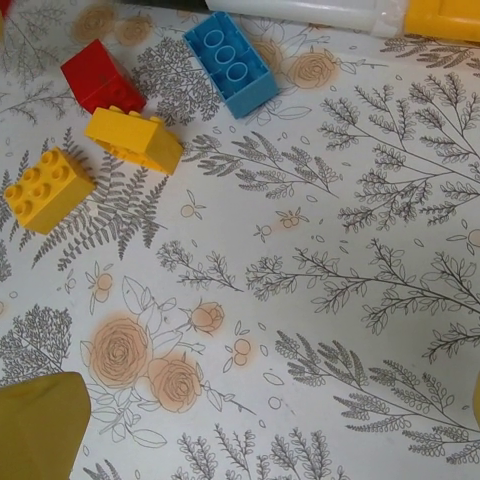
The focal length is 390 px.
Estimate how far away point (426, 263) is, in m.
0.193
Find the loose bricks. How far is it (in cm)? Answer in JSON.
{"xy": [102, 76], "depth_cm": 24.1}
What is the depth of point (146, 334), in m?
0.221
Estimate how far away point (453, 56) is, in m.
0.218
